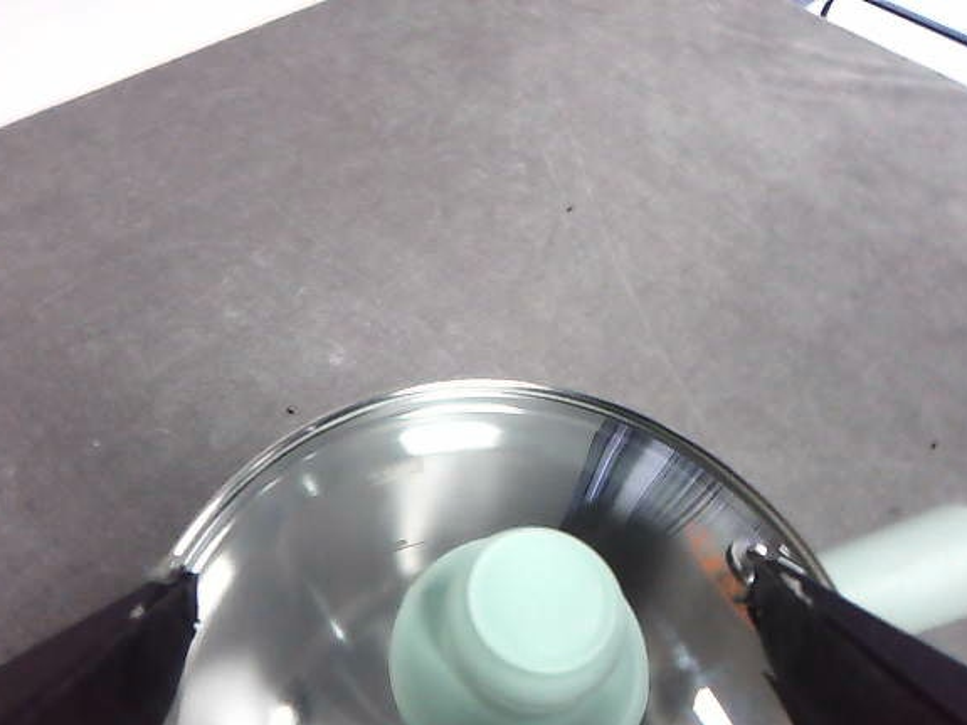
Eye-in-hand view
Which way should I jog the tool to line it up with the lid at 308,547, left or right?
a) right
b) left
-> b
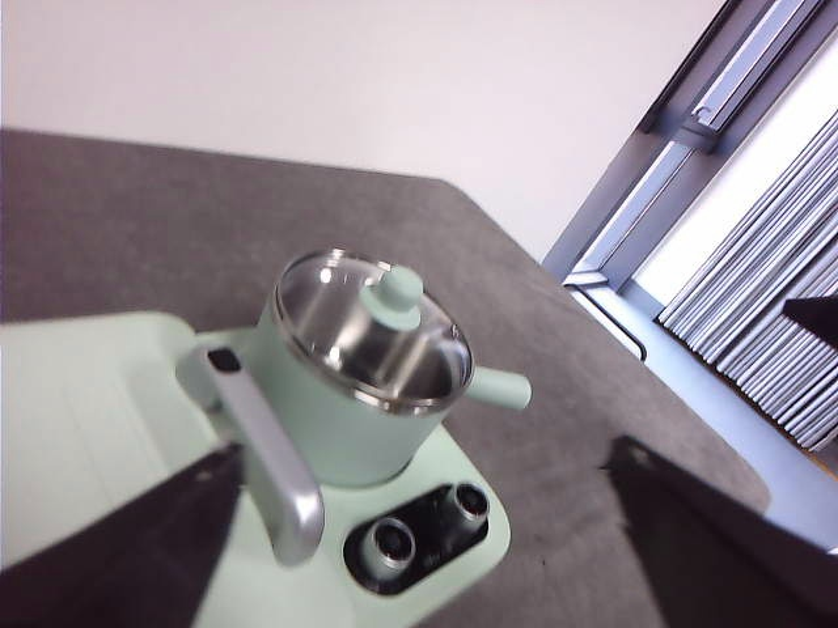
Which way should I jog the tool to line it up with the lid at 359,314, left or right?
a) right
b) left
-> b
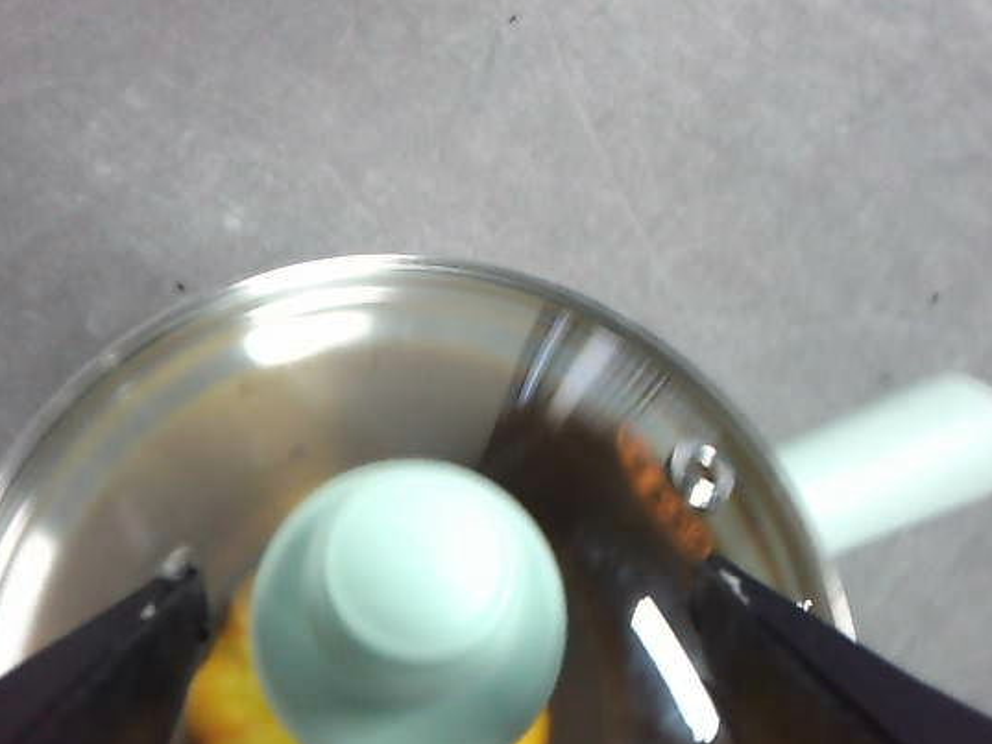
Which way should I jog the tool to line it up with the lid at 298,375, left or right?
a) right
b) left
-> b
